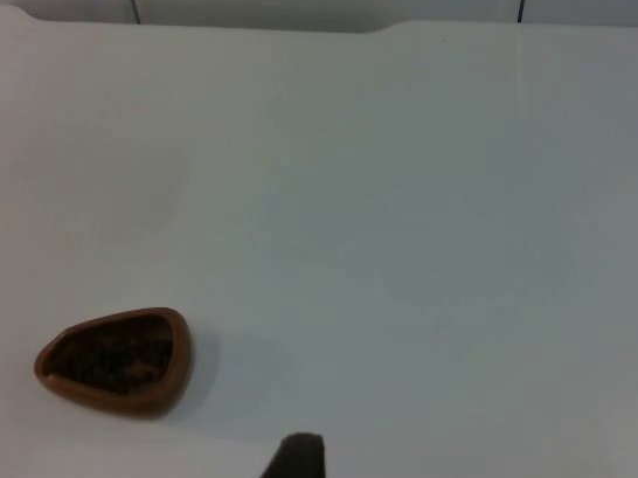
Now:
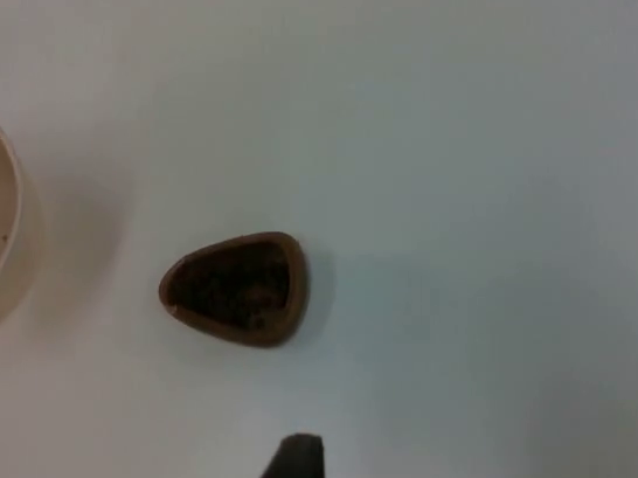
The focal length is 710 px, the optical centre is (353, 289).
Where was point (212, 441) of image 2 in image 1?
out of view
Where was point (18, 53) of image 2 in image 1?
out of view
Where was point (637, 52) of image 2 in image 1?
[487, 181]
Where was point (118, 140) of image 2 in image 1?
[11, 237]
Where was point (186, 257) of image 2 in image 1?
[68, 330]
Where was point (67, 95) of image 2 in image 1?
out of view
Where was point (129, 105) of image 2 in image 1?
[26, 208]
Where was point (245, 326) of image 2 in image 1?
[123, 394]
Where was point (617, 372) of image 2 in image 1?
[485, 430]
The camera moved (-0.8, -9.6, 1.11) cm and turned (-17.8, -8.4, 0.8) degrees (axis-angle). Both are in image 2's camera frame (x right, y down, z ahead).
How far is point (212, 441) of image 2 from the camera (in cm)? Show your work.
In image 1: out of view, so can't triangulate
Depth ≈ 42.4 cm
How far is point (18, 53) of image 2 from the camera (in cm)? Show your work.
In image 1: out of view, so can't triangulate
Depth ≈ 56.9 cm
